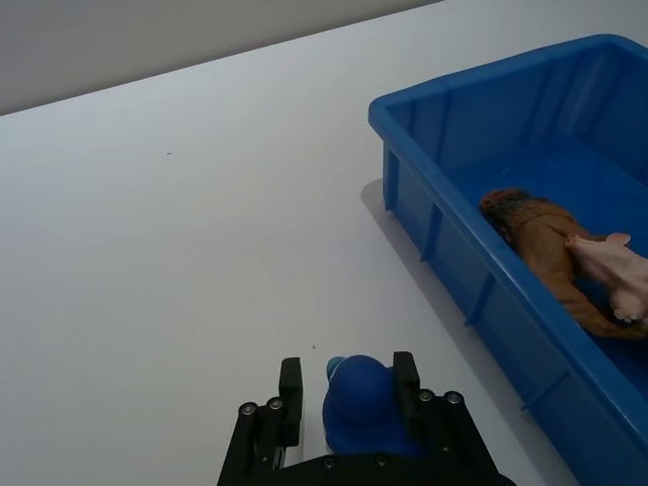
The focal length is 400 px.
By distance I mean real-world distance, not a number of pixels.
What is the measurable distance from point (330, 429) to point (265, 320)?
75mm

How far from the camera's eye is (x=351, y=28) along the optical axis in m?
0.439

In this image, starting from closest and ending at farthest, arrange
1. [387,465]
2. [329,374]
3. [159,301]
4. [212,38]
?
[387,465]
[329,374]
[159,301]
[212,38]

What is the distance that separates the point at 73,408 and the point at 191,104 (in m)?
0.262

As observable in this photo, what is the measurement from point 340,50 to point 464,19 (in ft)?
0.487

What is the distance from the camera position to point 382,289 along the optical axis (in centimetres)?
23.1

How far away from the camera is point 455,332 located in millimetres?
210

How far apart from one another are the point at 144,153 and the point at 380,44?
0.855ft

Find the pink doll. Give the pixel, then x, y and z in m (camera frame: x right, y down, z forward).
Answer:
(614, 271), at (0.130, 0.016, 0.178)

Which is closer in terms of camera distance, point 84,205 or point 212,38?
point 84,205

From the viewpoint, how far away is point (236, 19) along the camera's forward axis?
406 millimetres

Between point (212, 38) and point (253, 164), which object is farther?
point (212, 38)

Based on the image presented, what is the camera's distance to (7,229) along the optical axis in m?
0.274

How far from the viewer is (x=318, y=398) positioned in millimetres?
195

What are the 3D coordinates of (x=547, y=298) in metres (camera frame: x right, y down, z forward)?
(0.077, 0.021, 0.137)

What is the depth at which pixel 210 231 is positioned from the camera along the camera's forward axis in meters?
0.265

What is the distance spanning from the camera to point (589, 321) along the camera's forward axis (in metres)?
0.177

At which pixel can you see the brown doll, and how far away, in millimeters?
(543,238), 201 millimeters

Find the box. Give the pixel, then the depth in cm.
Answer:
[447,96], 23.0 cm

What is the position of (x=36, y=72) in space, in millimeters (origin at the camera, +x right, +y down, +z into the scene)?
(-270, -154, 369)
